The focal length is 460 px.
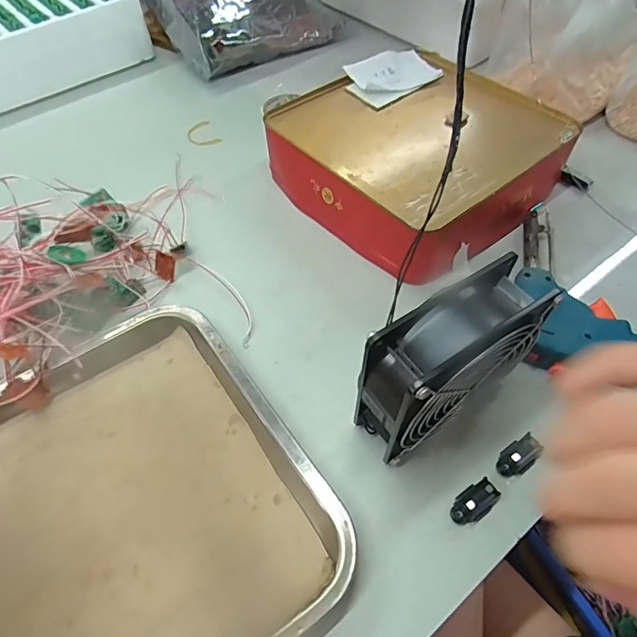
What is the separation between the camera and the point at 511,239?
452 millimetres

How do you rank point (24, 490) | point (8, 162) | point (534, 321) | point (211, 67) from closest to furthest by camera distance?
1. point (534, 321)
2. point (24, 490)
3. point (8, 162)
4. point (211, 67)

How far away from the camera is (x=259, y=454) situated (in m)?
0.33

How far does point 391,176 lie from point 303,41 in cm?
39.4

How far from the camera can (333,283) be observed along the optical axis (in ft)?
1.40

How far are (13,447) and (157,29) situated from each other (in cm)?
64.3

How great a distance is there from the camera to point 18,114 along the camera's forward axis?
0.61 metres

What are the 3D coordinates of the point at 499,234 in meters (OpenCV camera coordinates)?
(0.179, -0.084, 0.459)

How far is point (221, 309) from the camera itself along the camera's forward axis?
1.355 ft

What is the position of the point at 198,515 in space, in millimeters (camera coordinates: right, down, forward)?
(-81, 133, 313)

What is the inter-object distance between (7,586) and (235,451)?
15.7 centimetres

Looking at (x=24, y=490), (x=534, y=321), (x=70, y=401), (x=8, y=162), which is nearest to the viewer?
(x=534, y=321)

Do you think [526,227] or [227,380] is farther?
[526,227]

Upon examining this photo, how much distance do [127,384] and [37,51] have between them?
1.708ft

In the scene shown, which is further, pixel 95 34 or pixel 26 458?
pixel 95 34

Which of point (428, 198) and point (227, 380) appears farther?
point (428, 198)

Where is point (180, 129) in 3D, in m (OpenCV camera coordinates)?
(-0.176, -0.240, 0.589)

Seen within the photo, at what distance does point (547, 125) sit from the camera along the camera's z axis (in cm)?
47.5

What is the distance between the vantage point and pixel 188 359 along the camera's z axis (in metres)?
0.38

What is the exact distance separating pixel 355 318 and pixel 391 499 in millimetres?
147

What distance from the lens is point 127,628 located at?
0.28m

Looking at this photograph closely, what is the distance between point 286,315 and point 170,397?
0.387 feet

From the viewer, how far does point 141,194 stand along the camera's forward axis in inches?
19.93
